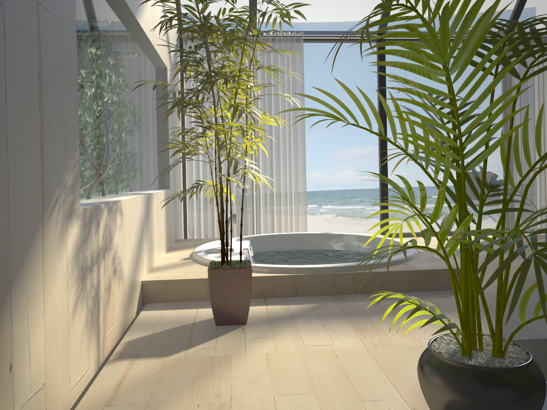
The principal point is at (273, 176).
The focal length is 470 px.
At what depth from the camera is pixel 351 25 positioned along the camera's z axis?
15.2 m

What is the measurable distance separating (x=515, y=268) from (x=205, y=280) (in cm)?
215

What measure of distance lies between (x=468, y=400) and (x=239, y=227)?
367cm

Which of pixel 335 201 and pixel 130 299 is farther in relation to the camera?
pixel 335 201

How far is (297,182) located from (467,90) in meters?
11.9

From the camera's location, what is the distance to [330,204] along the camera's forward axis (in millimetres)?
15253

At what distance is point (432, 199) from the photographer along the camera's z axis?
14937mm

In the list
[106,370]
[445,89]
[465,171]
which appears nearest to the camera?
[465,171]

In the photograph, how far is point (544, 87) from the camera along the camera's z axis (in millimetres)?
4974

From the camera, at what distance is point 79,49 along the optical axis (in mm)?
1762

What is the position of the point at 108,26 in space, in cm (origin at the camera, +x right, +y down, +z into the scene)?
(-76, -69, 217)

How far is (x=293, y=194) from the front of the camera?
4755 mm

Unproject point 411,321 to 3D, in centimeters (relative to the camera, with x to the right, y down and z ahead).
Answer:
(63, 67, 217)

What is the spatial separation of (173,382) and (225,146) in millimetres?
945

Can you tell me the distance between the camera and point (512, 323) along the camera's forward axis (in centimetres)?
211

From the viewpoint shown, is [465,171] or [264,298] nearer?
[465,171]

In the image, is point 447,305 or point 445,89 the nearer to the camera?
point 447,305

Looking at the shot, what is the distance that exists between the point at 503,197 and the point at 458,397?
1.59 feet

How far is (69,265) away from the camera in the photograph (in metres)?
1.47

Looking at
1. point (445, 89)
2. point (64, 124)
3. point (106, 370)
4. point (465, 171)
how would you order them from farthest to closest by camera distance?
point (445, 89) → point (106, 370) → point (64, 124) → point (465, 171)

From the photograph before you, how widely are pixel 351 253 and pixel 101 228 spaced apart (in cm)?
251

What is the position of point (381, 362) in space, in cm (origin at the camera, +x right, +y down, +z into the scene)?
(39, 68, 172)

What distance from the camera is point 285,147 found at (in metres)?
4.71
